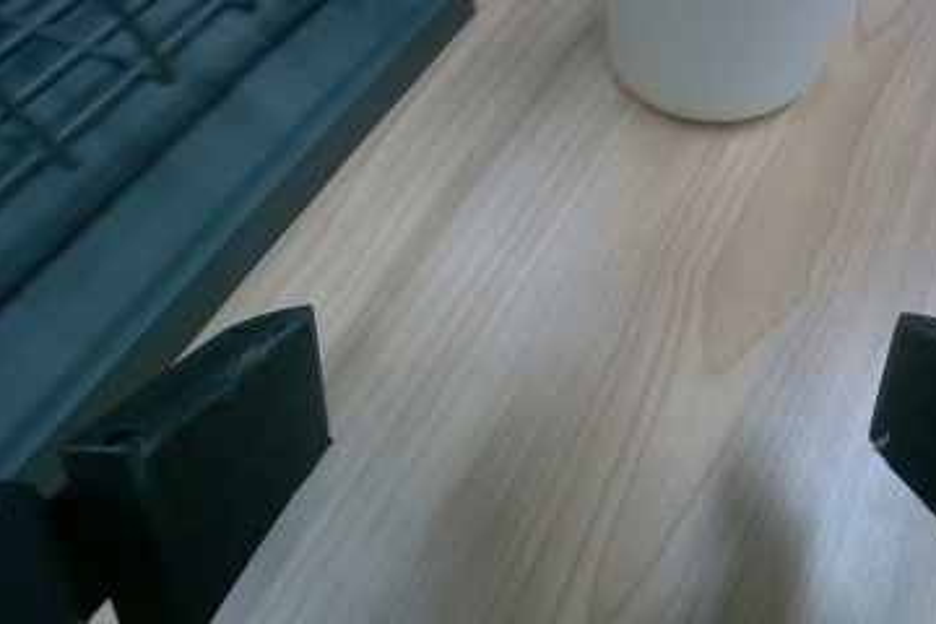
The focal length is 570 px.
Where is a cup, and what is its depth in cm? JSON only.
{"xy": [716, 58], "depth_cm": 14.4}
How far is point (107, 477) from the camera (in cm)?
5.3
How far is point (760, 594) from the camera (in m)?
0.11
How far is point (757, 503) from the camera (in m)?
0.12
